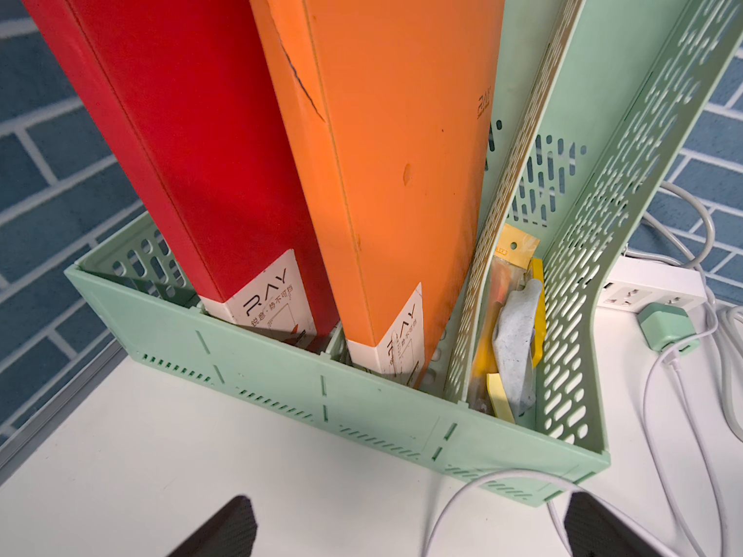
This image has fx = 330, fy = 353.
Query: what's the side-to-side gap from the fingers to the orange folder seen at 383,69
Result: left 1.1 centimeters
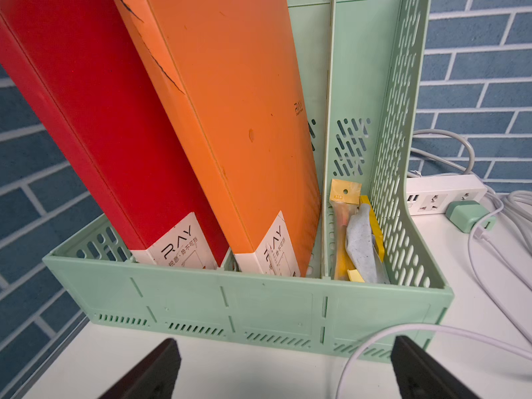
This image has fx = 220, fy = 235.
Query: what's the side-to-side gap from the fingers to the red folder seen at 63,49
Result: left 13.2 centimeters
